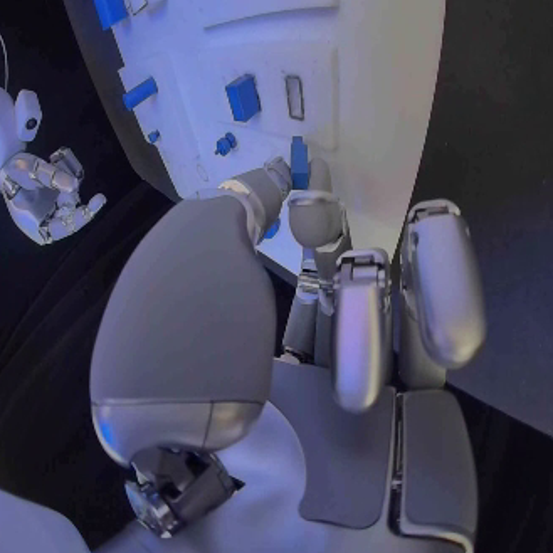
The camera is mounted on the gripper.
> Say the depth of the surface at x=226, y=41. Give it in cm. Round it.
13 cm
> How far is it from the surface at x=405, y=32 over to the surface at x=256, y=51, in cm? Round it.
9 cm
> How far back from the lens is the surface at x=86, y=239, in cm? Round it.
88 cm
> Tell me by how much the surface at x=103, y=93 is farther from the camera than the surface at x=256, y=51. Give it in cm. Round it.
27 cm
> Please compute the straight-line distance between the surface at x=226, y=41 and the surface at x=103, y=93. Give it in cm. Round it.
51 cm
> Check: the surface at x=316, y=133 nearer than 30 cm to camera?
Yes
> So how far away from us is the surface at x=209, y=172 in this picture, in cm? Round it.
28 cm
